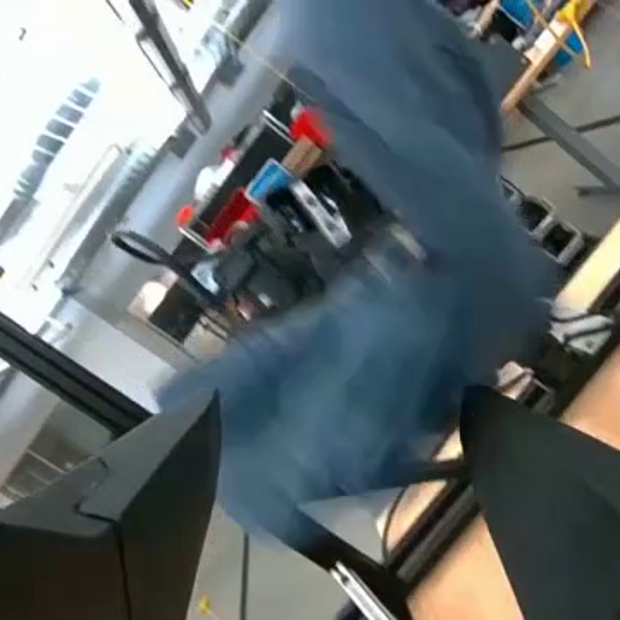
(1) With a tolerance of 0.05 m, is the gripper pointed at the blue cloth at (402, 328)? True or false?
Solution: true
